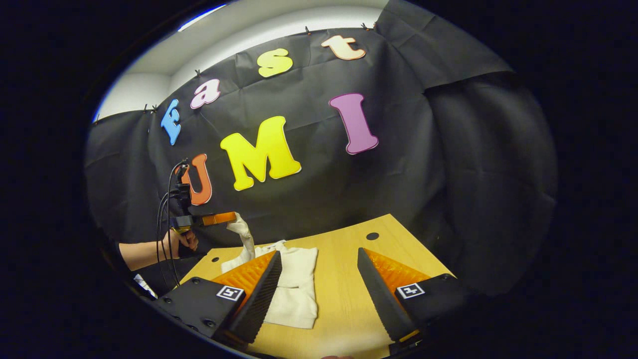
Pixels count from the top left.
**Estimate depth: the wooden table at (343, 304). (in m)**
Somewhere near 0.301 metres.

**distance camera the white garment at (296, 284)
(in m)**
0.410 metres or so.

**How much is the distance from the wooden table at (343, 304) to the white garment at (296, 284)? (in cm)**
Roughly 17.4 centimetres in a straight line.

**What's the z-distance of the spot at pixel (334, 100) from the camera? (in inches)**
Estimated at 25.0 inches.

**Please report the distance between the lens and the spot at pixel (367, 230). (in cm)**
Roughly 65.1 centimetres from the viewpoint.

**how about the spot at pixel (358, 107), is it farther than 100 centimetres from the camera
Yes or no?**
No.

